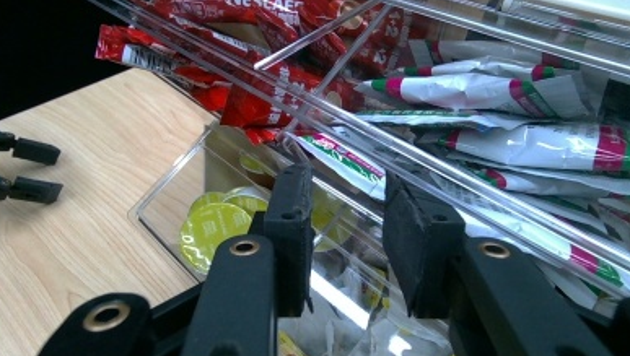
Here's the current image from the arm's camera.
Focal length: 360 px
In camera coordinates, the surface at (573, 8) has a depth of 11.6 cm.
For the surface at (135, 38) versus the surface at (528, 137), the deeper object is the surface at (135, 38).
Of the pair the surface at (82, 259) and the surface at (297, 140), the one farther out is the surface at (82, 259).
